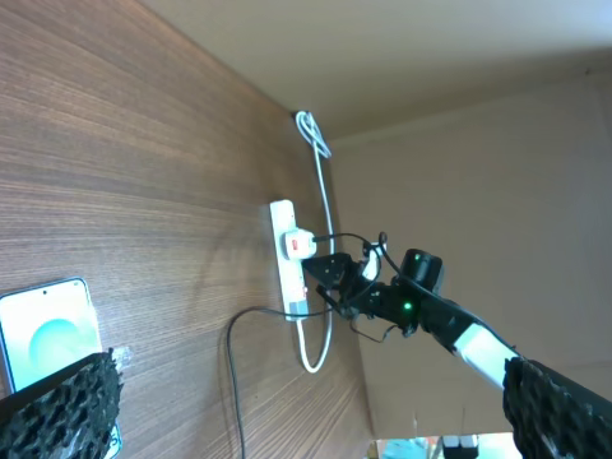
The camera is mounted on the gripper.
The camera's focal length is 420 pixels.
Camera distance of the tabletop located at (63,166)? Give it in centimetres.
~34.5 cm
Camera distance of the point at (186,297)? Give it in centimetres.
~45.9 cm
Camera distance of the point at (96,88)? Give it in centimetres.
~39.3 cm
Camera distance of the point at (38,398)? Give it in centimetres.
~7.0 cm
Camera distance of the point at (505,330)? Give it in centimetres.
~95.2 cm
Camera distance of the point at (115,406)? Give it in centimetres.
~9.5 cm
